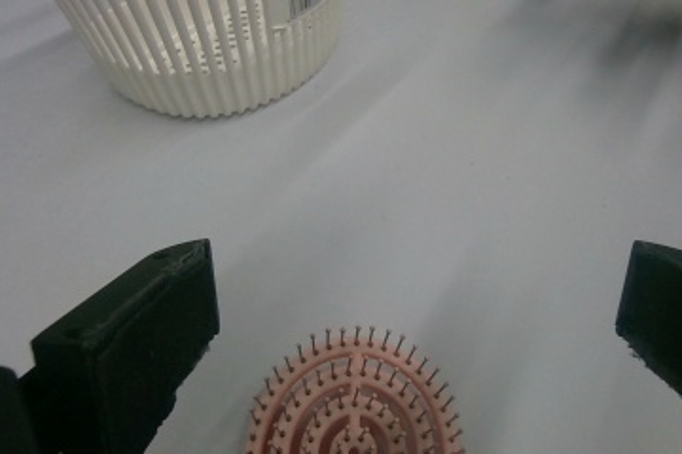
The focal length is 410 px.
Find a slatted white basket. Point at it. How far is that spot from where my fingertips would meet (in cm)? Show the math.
Where the fingertips would meet: pixel (415, 254), depth ~ 11.4 cm
Slatted white basket: pixel (201, 57), depth ~ 19.8 cm
Ahead = object depth - fingertip depth = 19.8 - 11.4 = 8.4 cm
Right of the fingertips ~ -9.6 cm
Down from the fingertips ~ -9.0 cm
Distance = sqrt(ahead**2 + right**2 + down**2) = sqrt(8.4**2 + (-9.6)**2 + (-9.0)**2) = 15.6 cm
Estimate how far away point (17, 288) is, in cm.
16.9
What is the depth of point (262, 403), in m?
0.14
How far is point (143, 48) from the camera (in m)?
0.19
